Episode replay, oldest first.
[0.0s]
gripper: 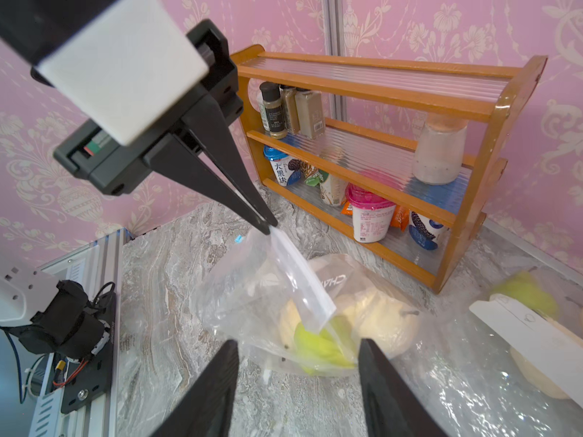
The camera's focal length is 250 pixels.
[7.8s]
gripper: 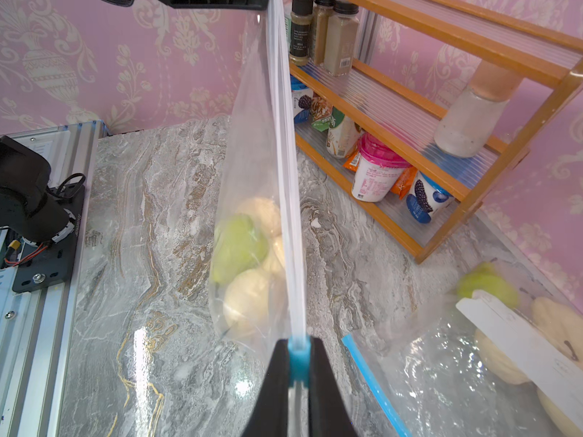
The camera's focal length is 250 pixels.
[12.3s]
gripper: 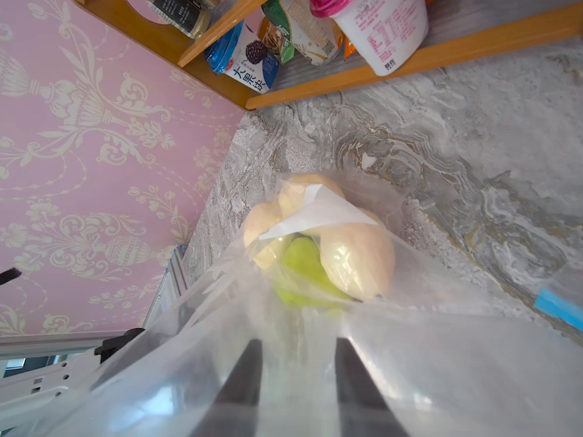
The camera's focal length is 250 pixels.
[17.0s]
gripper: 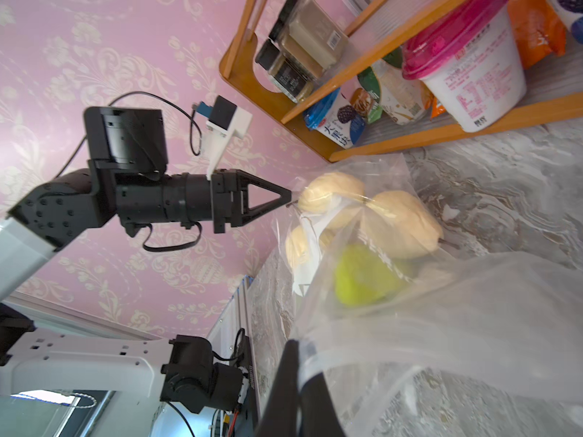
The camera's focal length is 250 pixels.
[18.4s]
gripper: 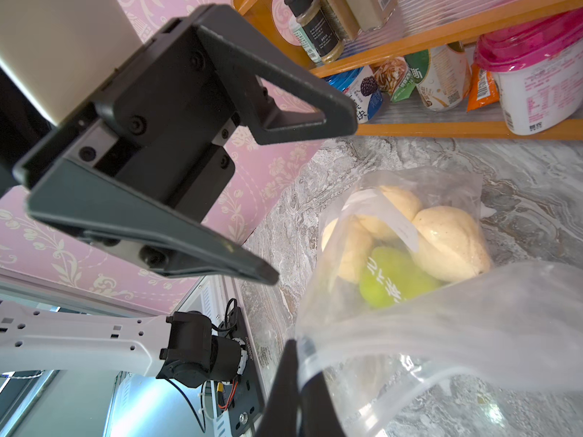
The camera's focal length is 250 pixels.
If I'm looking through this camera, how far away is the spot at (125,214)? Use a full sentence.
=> The spot at (125,214) has a depth from the camera of 80 mm.
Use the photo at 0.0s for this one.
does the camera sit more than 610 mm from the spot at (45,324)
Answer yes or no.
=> no
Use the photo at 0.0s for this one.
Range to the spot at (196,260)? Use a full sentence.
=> From the lens, the spot at (196,260) is about 564 mm away.
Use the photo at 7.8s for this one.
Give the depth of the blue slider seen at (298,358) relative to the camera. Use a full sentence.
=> From where the picture was taken, the blue slider seen at (298,358) is about 84 mm away.
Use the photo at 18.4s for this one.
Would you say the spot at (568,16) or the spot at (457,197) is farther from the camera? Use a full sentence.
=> Of the spot at (568,16) and the spot at (457,197), the one sitting further away is the spot at (457,197).
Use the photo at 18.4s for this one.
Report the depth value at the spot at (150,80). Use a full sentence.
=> The estimated depth of the spot at (150,80) from the camera is 100 mm.
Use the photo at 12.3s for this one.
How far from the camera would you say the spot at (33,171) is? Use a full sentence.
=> The distance between the lens and the spot at (33,171) is 473 mm.
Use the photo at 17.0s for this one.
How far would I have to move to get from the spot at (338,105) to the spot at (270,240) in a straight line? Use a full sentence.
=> distance from the spot at (338,105) to the spot at (270,240) is roughly 405 mm
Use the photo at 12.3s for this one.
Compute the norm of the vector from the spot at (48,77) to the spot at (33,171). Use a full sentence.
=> The vector from the spot at (48,77) to the spot at (33,171) has a length of 165 mm.
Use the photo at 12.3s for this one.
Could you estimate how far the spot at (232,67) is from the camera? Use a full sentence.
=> The spot at (232,67) has a depth from the camera of 407 mm.
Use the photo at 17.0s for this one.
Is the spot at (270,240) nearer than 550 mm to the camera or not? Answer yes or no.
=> no
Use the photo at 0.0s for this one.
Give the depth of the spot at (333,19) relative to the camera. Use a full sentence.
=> The spot at (333,19) is at a depth of 638 mm.
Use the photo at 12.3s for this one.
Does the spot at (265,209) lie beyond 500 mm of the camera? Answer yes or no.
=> no
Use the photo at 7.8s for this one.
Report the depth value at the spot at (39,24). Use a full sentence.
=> The spot at (39,24) sits 465 mm from the camera.
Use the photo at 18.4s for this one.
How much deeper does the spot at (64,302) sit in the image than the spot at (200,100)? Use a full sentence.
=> The additional distance from the camera to the spot at (64,302), beyond the spot at (200,100), is 464 mm.
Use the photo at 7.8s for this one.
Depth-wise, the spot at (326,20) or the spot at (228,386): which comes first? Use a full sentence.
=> In the comparison between the spot at (326,20) and the spot at (228,386), the closer to the camera is the spot at (228,386).
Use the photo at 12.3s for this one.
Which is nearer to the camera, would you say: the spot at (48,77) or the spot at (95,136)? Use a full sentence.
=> Of the spot at (48,77) and the spot at (95,136), the lower depth value goes to the spot at (48,77).
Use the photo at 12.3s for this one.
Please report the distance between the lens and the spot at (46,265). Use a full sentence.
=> Judging by eye, the spot at (46,265) is 553 mm from the camera.
